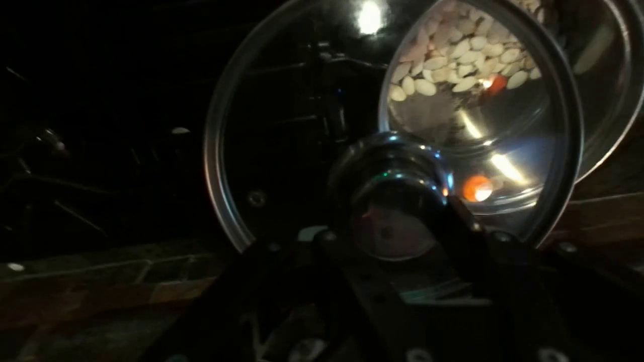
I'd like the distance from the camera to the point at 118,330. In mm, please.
It's about 442 millimeters away.

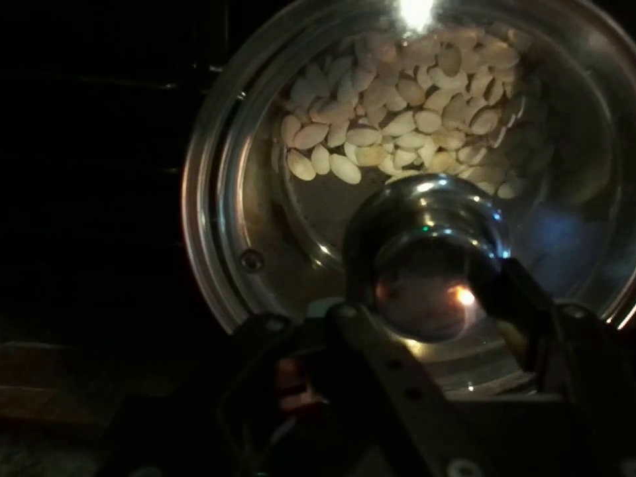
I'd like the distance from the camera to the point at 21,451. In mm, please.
It's about 284 millimeters away.

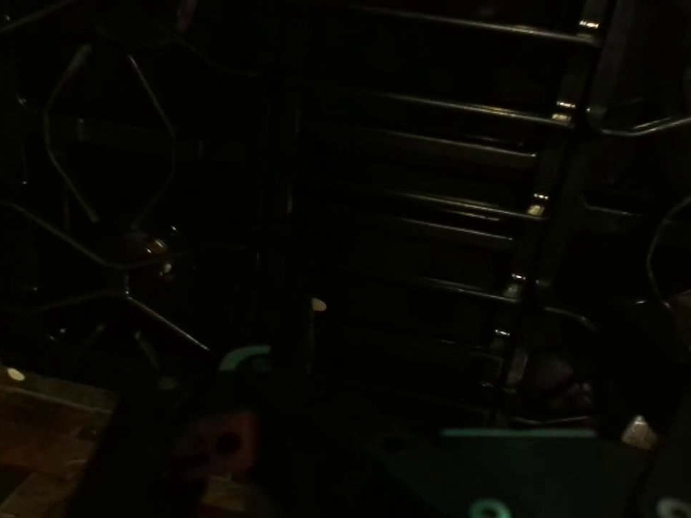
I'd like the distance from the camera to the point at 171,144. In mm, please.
It's about 414 millimeters away.

